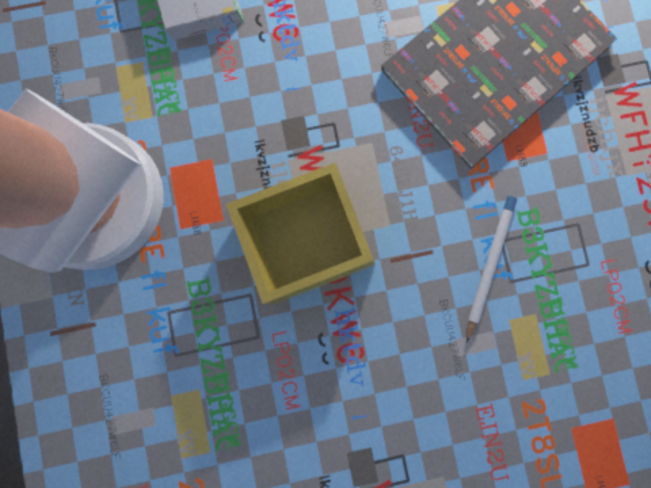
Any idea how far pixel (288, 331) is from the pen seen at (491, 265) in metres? The estimated distance from the pen seen at (491, 265) to pixel (288, 331) is 0.205 m.
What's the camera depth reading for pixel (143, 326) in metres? The picture puts pixel (143, 326) at a depth of 0.652 m.
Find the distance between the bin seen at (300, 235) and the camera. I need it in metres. The picture puts the bin seen at (300, 235) at a depth of 0.642 m.
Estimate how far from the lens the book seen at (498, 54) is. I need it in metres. From where the picture was taken, the book seen at (498, 54) is about 0.624 m away.
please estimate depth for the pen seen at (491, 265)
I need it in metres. The pen seen at (491, 265) has a depth from the camera of 0.612 m.
